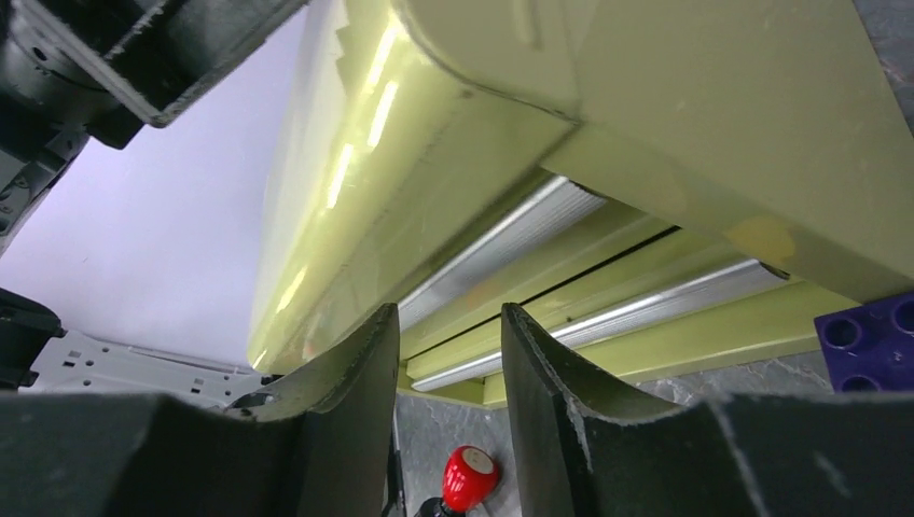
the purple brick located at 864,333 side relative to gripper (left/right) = right
